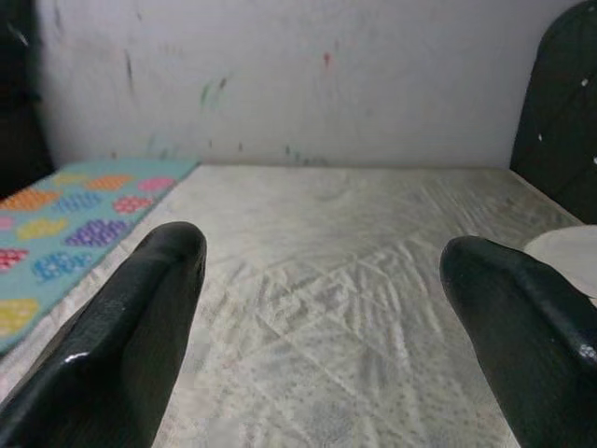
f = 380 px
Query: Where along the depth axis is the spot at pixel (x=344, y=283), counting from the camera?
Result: 0.771 metres
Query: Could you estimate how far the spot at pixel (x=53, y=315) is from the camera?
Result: 0.682 metres
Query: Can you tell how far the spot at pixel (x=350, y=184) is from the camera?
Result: 1.246 metres
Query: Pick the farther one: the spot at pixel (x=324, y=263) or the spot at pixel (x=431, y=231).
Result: the spot at pixel (x=431, y=231)
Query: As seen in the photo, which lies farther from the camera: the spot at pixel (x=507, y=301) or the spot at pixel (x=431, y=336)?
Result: the spot at pixel (x=431, y=336)
